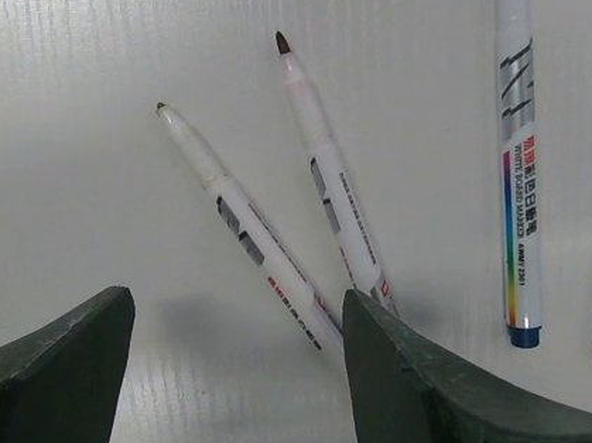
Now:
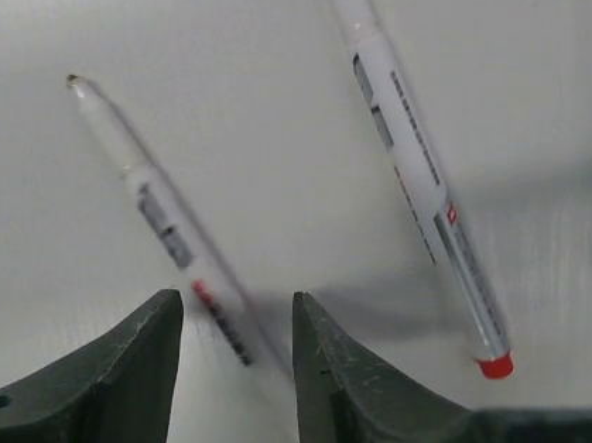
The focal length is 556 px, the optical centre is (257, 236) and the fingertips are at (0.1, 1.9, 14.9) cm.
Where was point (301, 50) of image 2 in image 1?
[269, 150]
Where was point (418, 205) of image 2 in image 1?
[359, 279]
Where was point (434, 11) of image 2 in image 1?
[374, 130]
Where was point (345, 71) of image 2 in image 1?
[303, 169]
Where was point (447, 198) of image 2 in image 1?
[381, 275]
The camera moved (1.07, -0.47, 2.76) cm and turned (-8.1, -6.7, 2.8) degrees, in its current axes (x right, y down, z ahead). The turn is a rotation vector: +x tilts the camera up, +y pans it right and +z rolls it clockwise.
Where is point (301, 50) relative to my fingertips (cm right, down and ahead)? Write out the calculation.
In image 1: (269, 150)
Lens distortion: small
With the camera's turn undone = (269, 150) rotated by (8.1, 6.7, -2.8) degrees = (330, 64)
Disparity in x = 330 - 301 = 29 px
Pixels from centre = 330 - 257 = 73 px
Depth = (focal length * move right - pixels from centre * move ahead) / disparity = (556 * 1.07 - 73 * 2.76) / 29 = (594.92 - 201.48) / 29 = 393.44 / 29 = 13.6 cm
Right of the camera = (x - centre x) * depth / focal length = (301 - 257) * 13.6 / 556 = 1.1 cm
Down from the camera = (y - centre y) * depth / focal length = (50 - 236) * 13.6 / 556 = -4.5 cm
Offset = (right, down, depth) - fingertips = (1.1, -4.5, 13.6) - (0.1, 1.9, 14.9) = (1.0, -6.4, -1.3) cm
Between the fingers? no
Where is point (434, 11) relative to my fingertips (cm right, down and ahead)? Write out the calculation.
In image 1: (374, 130)
Lens distortion: small
With the camera's turn undone = (374, 130) rotated by (8.1, 6.7, -2.8) degrees = (442, 33)
Disparity in y = 33 - 11 = 22 px
Pixels from centre = 33 - 236 = -203 px
Depth = (focal length * move down - pixels from centre * move ahead) / disparity = (556 * (-0.47) - (-203) * 2.76) / 22 = (-261.32 - (-560.28)) / 22 = 298.96 / 22 = 13.6 cm
Right of the camera = (x - centre x) * depth / focal length = (434 - 257) * 13.6 / 556 = 4.3 cm
Down from the camera = (y - centre y) * depth / focal length = (11 - 236) * 13.6 / 556 = -5.5 cm
Offset = (right, down, depth) - fingertips = (4.3, -5.5, 13.6) - (0.1, 1.9, 14.9) = (4.2, -7.4, -1.3) cm
Between the fingers? no
